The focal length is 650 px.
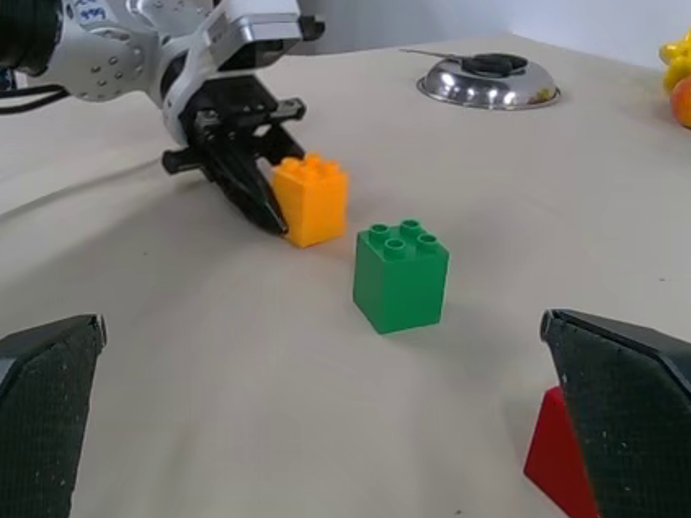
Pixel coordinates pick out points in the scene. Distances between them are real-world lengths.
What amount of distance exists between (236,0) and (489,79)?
0.35 m

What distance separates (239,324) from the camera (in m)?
0.32

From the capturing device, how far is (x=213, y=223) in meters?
0.41

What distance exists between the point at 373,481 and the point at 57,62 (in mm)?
298

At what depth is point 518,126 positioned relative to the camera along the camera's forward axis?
593mm

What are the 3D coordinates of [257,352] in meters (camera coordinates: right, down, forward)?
(-0.041, 0.043, 0.295)

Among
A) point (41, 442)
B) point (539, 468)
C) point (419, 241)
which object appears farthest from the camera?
point (419, 241)

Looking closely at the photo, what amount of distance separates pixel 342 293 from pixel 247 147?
0.11 m

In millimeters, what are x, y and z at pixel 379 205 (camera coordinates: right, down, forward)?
(22, -36, 438)

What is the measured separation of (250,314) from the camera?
32.5cm

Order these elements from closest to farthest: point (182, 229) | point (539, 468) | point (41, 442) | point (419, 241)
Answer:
point (41, 442)
point (539, 468)
point (419, 241)
point (182, 229)

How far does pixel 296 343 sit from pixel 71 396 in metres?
0.22

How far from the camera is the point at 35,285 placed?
32.9 centimetres

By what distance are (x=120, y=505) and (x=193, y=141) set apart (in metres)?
0.24

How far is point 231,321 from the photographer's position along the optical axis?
0.32 metres

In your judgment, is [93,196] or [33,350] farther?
[93,196]

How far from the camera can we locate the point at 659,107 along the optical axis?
0.63 metres

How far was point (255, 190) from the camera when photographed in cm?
36.6

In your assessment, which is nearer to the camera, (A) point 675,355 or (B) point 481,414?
(A) point 675,355

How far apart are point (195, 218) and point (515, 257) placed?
20.0cm

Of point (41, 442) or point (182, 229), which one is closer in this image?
point (41, 442)

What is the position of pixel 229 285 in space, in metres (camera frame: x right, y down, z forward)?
(-0.064, 0.014, 0.350)

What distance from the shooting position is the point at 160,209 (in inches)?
16.64
